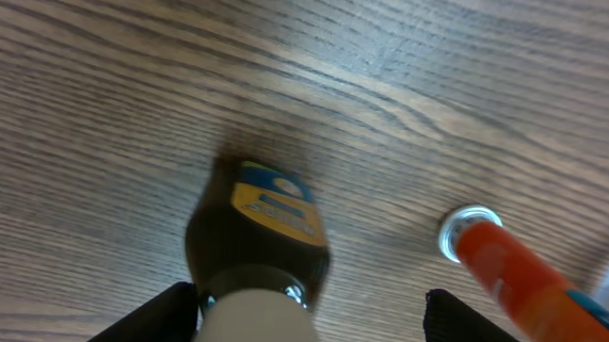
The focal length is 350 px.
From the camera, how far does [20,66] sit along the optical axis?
0.142 m

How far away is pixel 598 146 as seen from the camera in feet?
0.589

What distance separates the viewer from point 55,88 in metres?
0.146

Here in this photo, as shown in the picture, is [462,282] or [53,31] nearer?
[53,31]

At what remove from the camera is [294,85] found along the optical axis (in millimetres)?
155

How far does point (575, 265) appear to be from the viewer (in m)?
0.206

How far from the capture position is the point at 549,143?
0.176 metres

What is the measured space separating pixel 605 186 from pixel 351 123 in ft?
0.498

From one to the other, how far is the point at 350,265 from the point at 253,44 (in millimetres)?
124

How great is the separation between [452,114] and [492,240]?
6.2cm

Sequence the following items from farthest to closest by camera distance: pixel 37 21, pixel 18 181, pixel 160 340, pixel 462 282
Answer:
pixel 462 282 → pixel 18 181 → pixel 37 21 → pixel 160 340

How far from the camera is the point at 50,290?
0.584ft

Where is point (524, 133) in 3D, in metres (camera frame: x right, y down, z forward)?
(0.111, -0.019, 0.173)

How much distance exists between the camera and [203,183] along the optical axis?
0.544ft

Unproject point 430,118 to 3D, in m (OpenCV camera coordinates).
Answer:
(0.060, -0.025, 0.166)

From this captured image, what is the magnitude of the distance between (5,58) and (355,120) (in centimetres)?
14.7

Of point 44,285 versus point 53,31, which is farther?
point 44,285

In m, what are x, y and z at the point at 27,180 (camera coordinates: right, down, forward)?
(-0.126, 0.004, 0.158)

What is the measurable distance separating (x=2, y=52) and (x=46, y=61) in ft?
0.051

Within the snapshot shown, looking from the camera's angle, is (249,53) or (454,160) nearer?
(249,53)

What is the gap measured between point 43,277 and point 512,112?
0.249m

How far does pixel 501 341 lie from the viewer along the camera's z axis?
6.3cm

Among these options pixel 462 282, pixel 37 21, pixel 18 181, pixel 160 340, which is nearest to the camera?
pixel 160 340
